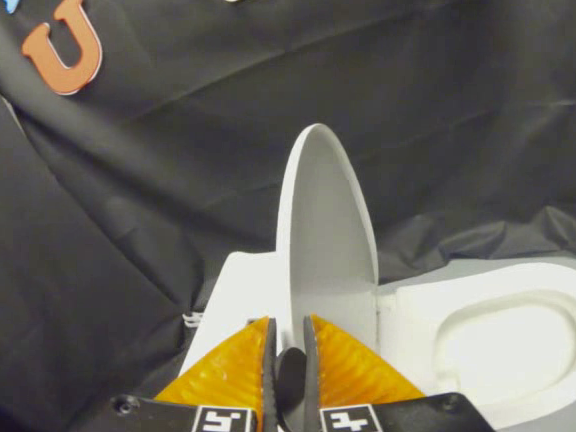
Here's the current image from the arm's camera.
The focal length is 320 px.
Q1. How far away from the viewer does the open bowl at (510, 348) sit? A rough figure will do.
A1. ~44 cm

Q2. Let me know the depth of the spot at (492, 81). A rough figure will do.
A2. ~68 cm

Q3. Report the depth value at the white tank at (237, 296). A rough figure will do.
A3. ~47 cm

Q4. farther from camera: the spot at (238, 267) or the spot at (406, 150)?
A4. the spot at (406, 150)

Q5. i need the depth for the spot at (58, 162)
A rough figure will do.
A5. ~90 cm

Q6. Is it the spot at (405, 338) or the spot at (78, 144) that's closer to the camera?
A6. the spot at (405, 338)

